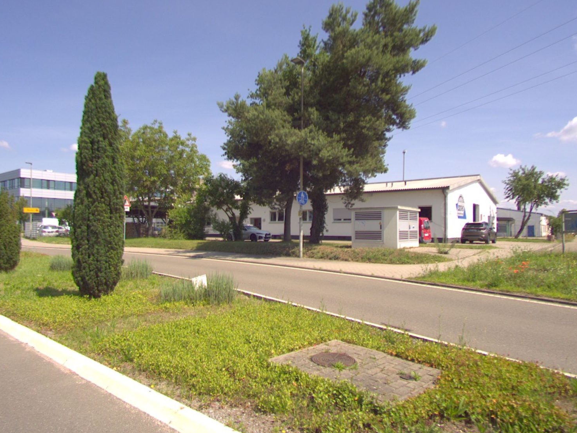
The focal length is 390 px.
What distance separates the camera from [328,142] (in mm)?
15921

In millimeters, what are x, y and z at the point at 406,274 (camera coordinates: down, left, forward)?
(1581, -3314, 11244)

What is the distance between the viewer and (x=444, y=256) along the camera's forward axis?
46.8 ft

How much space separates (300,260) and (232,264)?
2728mm

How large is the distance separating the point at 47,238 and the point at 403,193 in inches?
1293

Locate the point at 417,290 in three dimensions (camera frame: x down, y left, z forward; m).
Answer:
(1.62, -2.91, 9.01)

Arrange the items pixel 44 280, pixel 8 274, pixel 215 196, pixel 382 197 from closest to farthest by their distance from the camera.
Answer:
pixel 44 280 → pixel 8 274 → pixel 215 196 → pixel 382 197

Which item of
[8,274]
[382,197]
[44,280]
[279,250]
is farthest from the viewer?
[382,197]

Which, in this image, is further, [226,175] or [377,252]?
[226,175]

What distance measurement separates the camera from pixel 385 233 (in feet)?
53.1

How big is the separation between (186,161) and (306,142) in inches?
850

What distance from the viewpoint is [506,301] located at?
7717 mm

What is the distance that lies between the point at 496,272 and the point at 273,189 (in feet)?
35.4

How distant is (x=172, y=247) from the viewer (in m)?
24.0

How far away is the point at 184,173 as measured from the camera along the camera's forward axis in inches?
1513

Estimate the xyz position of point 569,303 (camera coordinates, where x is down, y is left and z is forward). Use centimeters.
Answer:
(154, -510, 740)

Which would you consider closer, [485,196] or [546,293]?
[546,293]

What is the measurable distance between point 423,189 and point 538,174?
17649 millimetres

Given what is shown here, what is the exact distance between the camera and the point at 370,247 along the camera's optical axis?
16485mm

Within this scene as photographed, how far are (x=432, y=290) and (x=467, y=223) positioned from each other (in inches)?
901

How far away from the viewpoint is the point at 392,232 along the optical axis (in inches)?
630

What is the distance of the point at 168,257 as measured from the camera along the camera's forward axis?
18.9 m

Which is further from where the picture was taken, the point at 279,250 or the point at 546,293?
the point at 279,250
